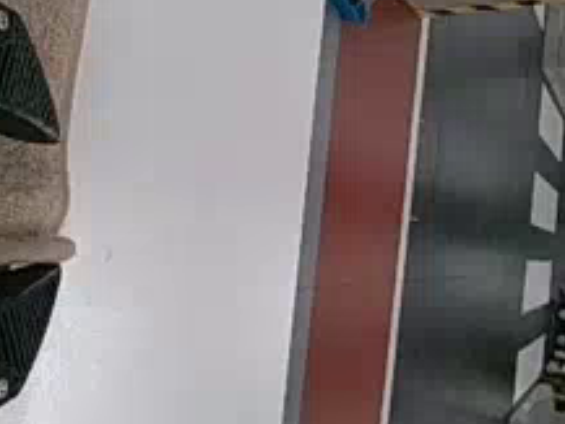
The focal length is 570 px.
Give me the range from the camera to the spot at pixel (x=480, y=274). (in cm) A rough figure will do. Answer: 440 centimeters
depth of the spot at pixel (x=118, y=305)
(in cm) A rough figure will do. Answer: 25 centimeters
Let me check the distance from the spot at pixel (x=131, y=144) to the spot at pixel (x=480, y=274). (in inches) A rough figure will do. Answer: 176 inches
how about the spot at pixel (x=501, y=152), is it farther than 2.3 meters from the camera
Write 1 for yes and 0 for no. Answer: 1
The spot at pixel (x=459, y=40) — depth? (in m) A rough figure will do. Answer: 3.51 meters
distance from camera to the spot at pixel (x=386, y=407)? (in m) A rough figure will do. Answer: 2.94 meters
